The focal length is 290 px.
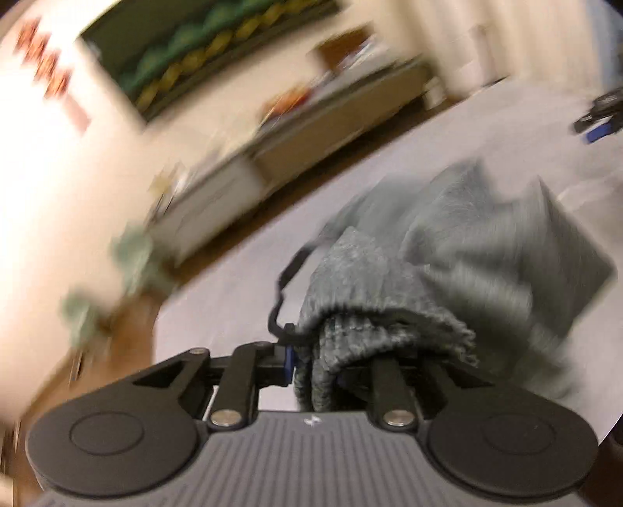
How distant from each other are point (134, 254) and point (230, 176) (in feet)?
2.86

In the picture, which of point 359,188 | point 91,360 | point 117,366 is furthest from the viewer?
point 91,360

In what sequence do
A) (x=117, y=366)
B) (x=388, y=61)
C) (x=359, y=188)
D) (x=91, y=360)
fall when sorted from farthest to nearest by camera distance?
(x=91, y=360), (x=117, y=366), (x=388, y=61), (x=359, y=188)

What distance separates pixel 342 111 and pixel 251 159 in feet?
1.76

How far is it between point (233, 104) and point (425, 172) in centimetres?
144.0

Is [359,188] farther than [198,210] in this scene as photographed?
No

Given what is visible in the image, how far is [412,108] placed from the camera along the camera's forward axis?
1.56 meters

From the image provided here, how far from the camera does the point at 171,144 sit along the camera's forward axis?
147.2 centimetres

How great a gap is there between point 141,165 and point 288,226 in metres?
1.45

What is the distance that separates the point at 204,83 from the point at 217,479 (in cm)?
180.6

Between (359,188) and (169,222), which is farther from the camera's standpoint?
(169,222)

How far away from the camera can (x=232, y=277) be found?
1.805ft

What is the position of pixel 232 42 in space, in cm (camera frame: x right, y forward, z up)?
(-44.2, 117.5, 122.3)

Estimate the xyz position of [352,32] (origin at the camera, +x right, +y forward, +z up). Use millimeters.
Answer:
(242, 1353, 1463)

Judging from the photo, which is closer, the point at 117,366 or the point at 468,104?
the point at 468,104

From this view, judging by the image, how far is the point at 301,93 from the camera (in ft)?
4.43

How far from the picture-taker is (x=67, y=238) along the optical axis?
1479 mm

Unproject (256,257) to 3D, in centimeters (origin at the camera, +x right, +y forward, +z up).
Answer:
(-11.1, 55.3, 1.9)

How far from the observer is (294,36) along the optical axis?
132.3 centimetres

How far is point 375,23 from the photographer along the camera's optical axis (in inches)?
53.70

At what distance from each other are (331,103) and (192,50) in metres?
0.83

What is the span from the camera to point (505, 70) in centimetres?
129.2

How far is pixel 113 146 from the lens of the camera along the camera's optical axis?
132.9 cm
